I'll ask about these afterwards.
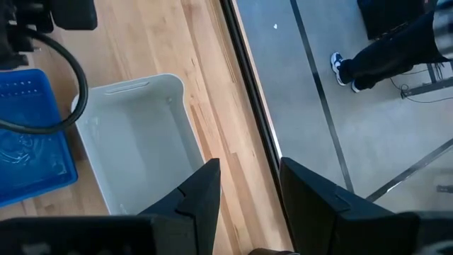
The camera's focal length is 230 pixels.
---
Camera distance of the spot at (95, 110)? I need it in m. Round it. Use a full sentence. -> Measured from the camera, the spot at (95, 110) is 0.4m away.
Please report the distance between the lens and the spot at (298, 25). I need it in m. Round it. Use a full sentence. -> In this image, the depth of the spot at (298, 25) is roughly 2.2m.
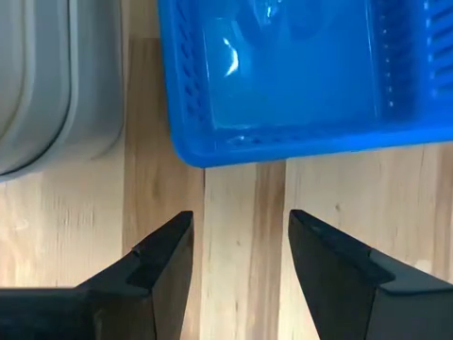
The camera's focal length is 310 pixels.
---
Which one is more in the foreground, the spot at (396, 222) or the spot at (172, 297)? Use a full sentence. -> Out of the spot at (396, 222) and the spot at (172, 297), closest to the camera is the spot at (172, 297).
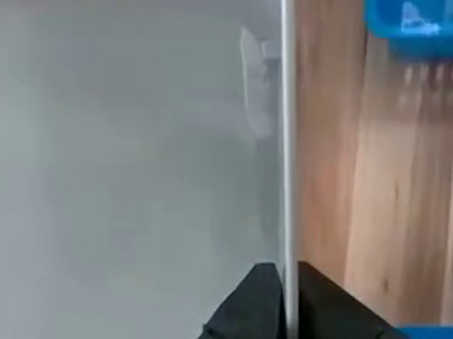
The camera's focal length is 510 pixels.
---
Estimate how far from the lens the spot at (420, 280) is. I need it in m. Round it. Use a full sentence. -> The depth of the spot at (420, 280) is 0.2m.
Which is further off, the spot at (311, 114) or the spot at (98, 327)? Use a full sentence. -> Of the spot at (311, 114) and the spot at (98, 327), the one with the larger depth is the spot at (311, 114).
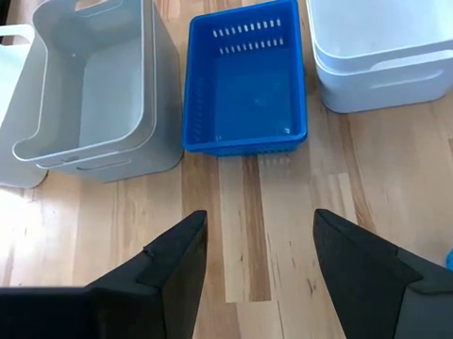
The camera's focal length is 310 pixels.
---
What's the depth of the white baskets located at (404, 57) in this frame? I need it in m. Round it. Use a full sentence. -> The white baskets located at (404, 57) lie at roughly 0.2m from the camera.
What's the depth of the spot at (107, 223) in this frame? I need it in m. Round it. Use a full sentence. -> From the lens, the spot at (107, 223) is about 0.4m away.
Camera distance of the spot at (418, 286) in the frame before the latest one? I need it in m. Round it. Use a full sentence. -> The range from the camera to the spot at (418, 286) in the frame before the latest one is 0.2m.
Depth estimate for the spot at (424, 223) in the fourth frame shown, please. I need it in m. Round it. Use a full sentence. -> From where the picture was taken, the spot at (424, 223) in the fourth frame shown is about 0.3m away.
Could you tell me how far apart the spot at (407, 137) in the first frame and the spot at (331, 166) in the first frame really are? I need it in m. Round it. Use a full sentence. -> The real-world distance between the spot at (407, 137) in the first frame and the spot at (331, 166) in the first frame is approximately 1.4m.
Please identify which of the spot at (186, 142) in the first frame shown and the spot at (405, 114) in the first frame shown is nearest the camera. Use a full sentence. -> Comparing how far the spot at (186, 142) in the first frame shown and the spot at (405, 114) in the first frame shown are from the camera, the nearer is the spot at (186, 142) in the first frame shown.
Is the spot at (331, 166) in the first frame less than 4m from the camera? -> Yes
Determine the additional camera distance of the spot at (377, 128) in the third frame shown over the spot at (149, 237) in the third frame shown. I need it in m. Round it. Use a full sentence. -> The distance from the camera to the spot at (377, 128) in the third frame shown exceeds that to the spot at (149, 237) in the third frame shown by 0.1m.
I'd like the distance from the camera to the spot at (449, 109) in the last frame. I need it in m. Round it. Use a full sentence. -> From the lens, the spot at (449, 109) in the last frame is about 0.3m away.
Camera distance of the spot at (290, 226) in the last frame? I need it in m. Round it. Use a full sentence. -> Seen from the camera, the spot at (290, 226) in the last frame lies at a depth of 0.3m.
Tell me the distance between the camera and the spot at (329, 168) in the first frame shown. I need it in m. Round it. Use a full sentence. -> The depth of the spot at (329, 168) in the first frame shown is 2.0m.
